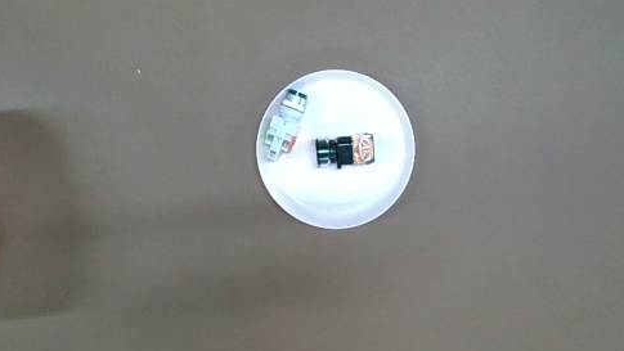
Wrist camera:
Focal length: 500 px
Does a 4 inches opening suffice to grasp the plate across its width? Return a boolean. False
